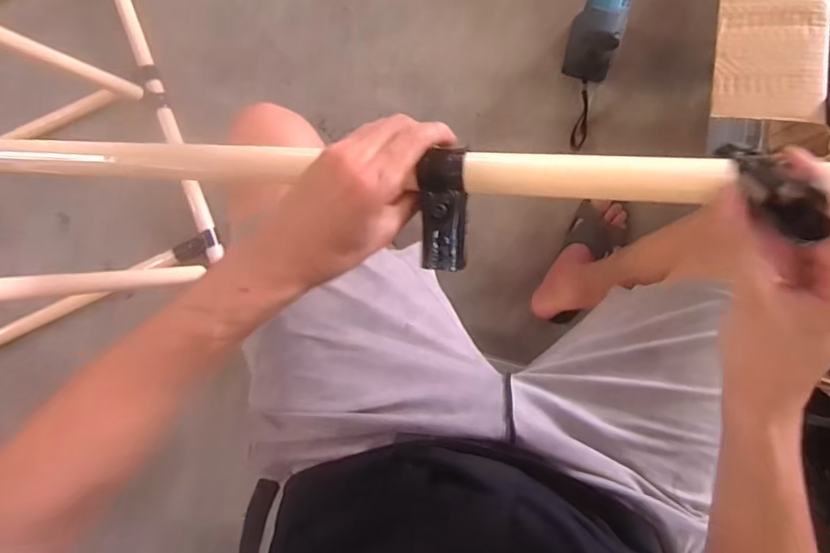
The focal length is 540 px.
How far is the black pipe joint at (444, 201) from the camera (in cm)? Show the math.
Opposite edges: (439, 146), (446, 272)
Physical size ≈ 8.5 cm
Size in the image = √((446 - 439)² + (272 - 146)²) = 126 px
Distance from the camera = focal length · physical size / size in the image = 540 · 8.5 / 126 = 36.4 cm
